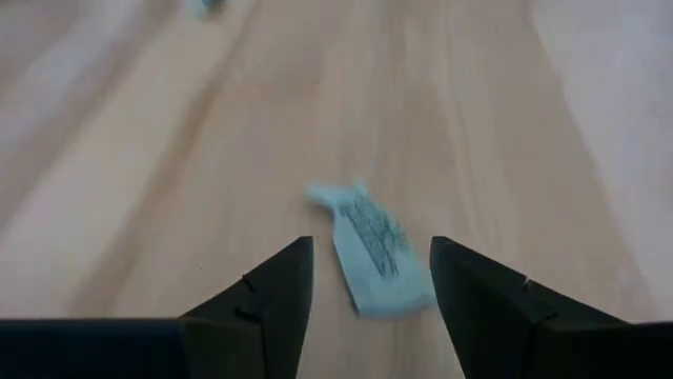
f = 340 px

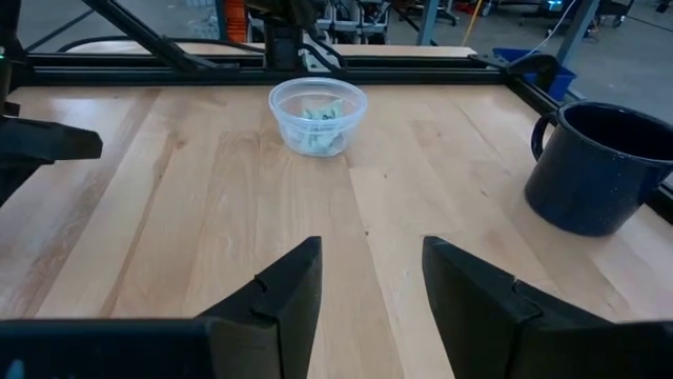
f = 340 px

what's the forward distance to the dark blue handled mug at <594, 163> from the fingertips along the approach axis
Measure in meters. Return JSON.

{"answer_m": 0.164}

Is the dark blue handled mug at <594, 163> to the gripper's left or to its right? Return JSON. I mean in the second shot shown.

{"answer": "right"}

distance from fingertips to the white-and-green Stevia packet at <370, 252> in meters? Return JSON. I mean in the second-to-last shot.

{"answer_m": 0.013}

